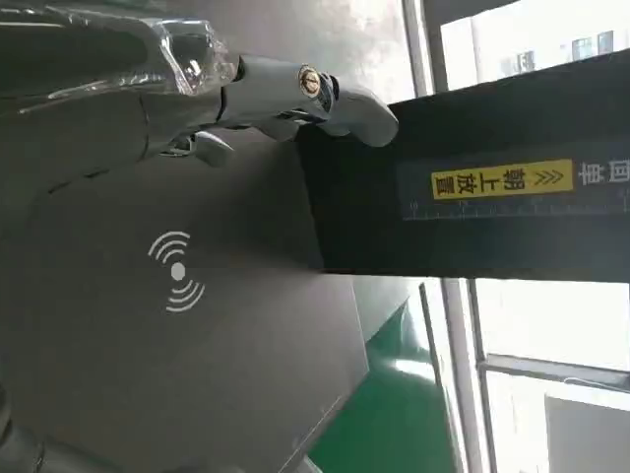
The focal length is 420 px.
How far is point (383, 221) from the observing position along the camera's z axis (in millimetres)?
359

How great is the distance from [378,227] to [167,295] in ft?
0.605

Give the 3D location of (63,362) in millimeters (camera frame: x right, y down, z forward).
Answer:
(-124, 62, 200)

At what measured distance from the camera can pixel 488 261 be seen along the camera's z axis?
0.317 meters

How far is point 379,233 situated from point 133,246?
0.203 m

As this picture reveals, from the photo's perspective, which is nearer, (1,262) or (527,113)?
(1,262)

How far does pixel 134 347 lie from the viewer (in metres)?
0.236

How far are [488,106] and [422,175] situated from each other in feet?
0.216

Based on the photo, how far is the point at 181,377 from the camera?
0.265m

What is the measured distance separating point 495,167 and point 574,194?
50 millimetres

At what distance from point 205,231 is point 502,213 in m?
0.208

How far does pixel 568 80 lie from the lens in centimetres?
25.8

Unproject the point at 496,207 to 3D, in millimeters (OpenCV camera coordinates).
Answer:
(126, -20, 302)

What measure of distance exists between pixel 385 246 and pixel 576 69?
0.181 meters

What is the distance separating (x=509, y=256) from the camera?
307 mm

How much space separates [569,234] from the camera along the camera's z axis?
28.0 centimetres

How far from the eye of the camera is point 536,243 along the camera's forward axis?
0.294 metres

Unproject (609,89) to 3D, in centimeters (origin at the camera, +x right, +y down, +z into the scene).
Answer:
(16.7, -8.4, 24.8)

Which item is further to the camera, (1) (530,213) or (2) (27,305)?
(1) (530,213)

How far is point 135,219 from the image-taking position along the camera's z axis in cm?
24.3
